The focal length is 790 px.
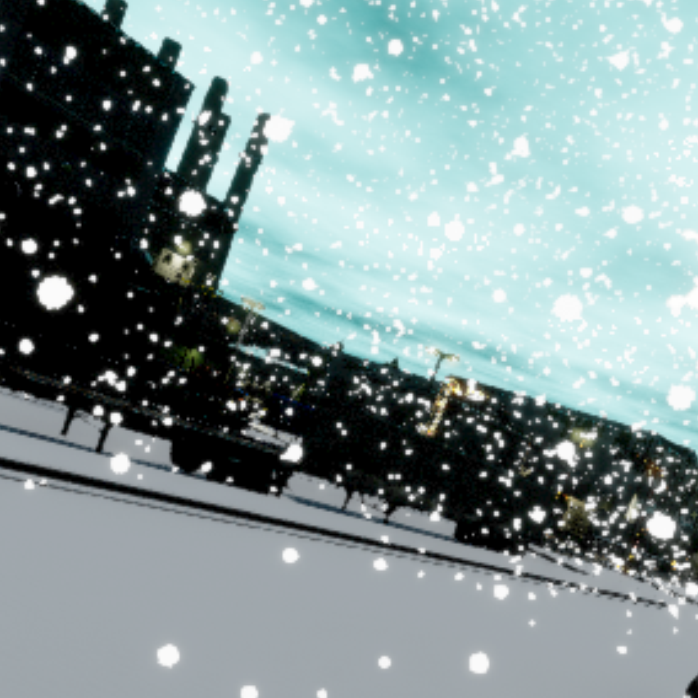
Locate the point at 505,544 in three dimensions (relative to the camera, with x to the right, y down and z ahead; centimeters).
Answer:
(721, 925, 3629)

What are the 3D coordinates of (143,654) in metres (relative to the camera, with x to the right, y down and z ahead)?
(-2.18, 3.26, 7.92)

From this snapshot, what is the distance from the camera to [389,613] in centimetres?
1466

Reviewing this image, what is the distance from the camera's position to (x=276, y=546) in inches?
667

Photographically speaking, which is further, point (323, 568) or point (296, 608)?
point (323, 568)

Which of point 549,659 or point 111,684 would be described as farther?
point 549,659

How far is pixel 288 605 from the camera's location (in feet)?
40.3

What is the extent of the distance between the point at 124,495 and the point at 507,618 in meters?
10.1

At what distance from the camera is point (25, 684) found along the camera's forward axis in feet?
20.5

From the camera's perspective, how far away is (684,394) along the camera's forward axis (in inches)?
201

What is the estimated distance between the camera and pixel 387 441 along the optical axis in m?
28.8

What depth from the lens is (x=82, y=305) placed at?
30.1 m

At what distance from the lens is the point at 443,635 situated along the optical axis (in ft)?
47.8

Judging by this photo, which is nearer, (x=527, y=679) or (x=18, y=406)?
(x=527, y=679)

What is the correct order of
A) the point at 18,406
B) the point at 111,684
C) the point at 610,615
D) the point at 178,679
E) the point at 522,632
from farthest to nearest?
the point at 610,615
the point at 18,406
the point at 522,632
the point at 178,679
the point at 111,684

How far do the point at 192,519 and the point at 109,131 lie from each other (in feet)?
79.0

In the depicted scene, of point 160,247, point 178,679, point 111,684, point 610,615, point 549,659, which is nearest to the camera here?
point 111,684

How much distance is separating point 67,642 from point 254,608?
168 inches

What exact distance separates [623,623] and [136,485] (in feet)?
66.0

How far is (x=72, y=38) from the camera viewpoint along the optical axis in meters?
33.1

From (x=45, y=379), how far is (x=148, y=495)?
518 cm

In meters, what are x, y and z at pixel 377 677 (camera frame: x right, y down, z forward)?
(0.38, 4.49, 10.32)

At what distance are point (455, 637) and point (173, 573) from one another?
613 centimetres
